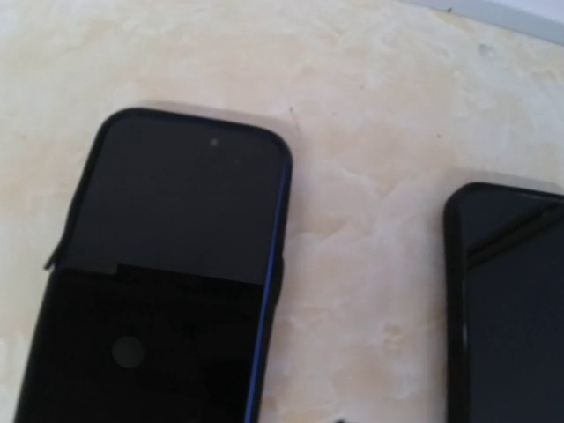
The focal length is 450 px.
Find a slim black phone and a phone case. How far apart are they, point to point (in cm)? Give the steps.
Slim black phone: at (157, 313), depth: about 14.2 cm
Phone case: at (55, 263), depth: about 14.4 cm
Offset in the image plane: about 4.0 cm
Depth offset = 14.4 - 14.2 = 0.2 cm
Distance = sqrt(offset in the image plane^2 + depth offset^2) = sqrt(4.0^2 + 0.2^2) = 4.0 cm
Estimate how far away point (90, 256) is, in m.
0.145
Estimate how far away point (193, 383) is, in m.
0.135
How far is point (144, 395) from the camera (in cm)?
13.2
